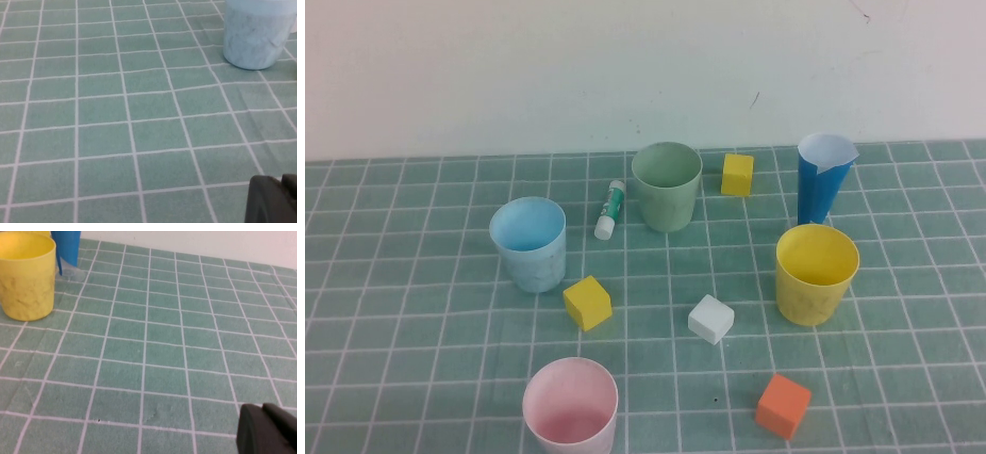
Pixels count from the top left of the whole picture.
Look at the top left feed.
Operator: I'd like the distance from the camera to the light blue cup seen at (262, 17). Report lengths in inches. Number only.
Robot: 14.2
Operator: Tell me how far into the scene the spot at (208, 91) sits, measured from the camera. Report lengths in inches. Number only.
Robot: 15.0
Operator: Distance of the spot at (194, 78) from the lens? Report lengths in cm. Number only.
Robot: 39.8
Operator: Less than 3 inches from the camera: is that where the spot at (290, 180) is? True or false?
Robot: false
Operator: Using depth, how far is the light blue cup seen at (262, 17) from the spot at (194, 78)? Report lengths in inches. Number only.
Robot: 3.5
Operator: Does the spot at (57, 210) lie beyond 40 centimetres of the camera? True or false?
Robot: false
